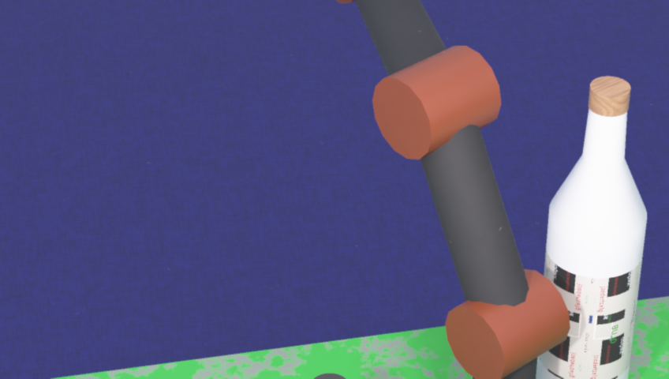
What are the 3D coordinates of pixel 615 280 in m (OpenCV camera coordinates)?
(0.219, 0.071, 1.368)

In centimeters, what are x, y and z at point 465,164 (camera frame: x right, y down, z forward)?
(9.7, -1.8, 130.1)

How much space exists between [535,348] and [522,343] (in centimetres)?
1.6

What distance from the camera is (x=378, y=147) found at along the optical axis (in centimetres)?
301.0

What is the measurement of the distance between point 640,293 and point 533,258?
179mm

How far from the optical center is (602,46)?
10.755 feet

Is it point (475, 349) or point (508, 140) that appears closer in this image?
point (475, 349)

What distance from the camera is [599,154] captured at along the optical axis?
1325mm

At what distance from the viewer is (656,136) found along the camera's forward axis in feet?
9.94

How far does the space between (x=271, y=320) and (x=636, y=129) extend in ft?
2.63

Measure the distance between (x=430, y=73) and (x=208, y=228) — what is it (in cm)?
156.7

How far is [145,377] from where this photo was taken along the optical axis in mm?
1498

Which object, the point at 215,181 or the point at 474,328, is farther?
the point at 215,181

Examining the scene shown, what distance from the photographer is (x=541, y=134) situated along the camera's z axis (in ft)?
9.97

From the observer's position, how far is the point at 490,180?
131.4 cm

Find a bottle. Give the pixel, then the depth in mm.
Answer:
[596, 246], 1346 mm

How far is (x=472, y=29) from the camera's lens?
3.33 metres

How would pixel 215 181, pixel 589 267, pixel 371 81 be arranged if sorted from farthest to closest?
pixel 371 81, pixel 215 181, pixel 589 267
